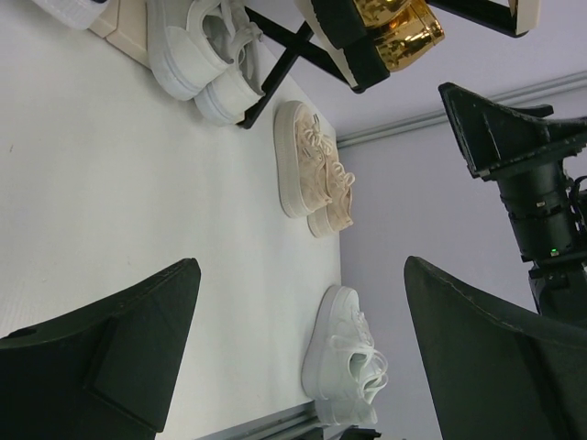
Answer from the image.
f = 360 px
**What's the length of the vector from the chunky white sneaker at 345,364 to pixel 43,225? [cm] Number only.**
53.0

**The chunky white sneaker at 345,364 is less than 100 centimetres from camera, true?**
Yes.

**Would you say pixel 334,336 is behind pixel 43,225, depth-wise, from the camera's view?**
Yes.

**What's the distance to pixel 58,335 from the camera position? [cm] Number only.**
7.2

